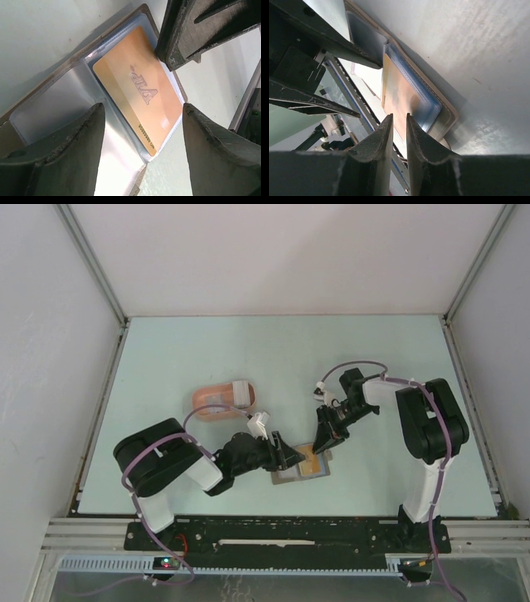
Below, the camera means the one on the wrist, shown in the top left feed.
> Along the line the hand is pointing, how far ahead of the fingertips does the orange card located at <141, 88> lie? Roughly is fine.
3 centimetres
